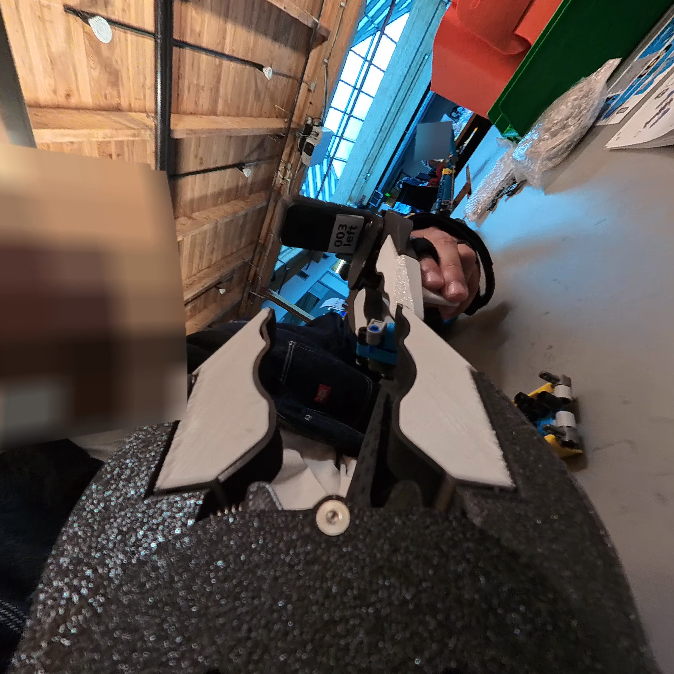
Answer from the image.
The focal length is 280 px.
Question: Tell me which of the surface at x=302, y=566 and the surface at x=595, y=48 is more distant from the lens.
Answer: surface at x=595, y=48

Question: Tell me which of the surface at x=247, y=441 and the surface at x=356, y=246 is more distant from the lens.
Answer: surface at x=356, y=246

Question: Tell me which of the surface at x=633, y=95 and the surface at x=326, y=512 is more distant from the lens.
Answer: surface at x=633, y=95

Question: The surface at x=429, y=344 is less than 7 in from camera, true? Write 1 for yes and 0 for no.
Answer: 1

